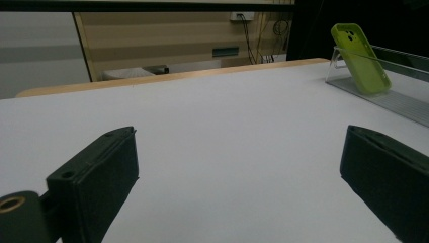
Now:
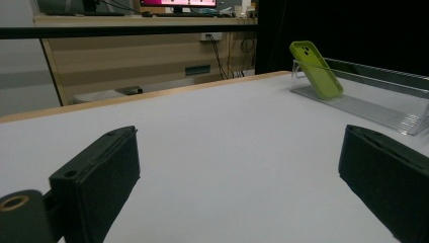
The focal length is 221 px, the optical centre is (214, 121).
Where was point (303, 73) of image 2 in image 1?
[343, 62]
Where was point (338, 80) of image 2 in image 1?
[386, 73]
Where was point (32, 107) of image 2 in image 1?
[65, 80]
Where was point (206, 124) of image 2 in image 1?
[228, 113]
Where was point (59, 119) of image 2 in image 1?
[78, 97]
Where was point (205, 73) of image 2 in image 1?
[233, 55]
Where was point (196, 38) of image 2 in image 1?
[226, 18]
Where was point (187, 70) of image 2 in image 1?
[215, 51]
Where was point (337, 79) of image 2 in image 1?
[385, 72]
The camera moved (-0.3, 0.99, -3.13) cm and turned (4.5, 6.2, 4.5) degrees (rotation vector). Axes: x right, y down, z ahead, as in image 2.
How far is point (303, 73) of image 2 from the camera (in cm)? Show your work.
Same point in image 1: (343, 62)
Lens distortion: small
Corrected for the turn = (343, 62) rotated by (-4.5, -6.2, -4.5) degrees = (307, 75)
Parallax in x = 307 − 303 = 4 px, too small to triangulate
Estimated depth ≈ 49.0 cm
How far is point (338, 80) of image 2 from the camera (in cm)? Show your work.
Same point in image 1: (386, 73)
Lens distortion: small
Corrected for the turn = (386, 73) rotated by (-4.5, -6.2, -4.5) degrees = (345, 82)
Parallax in x = 345 − 338 = 7 px, too small to triangulate
Estimated depth ≈ 42.1 cm
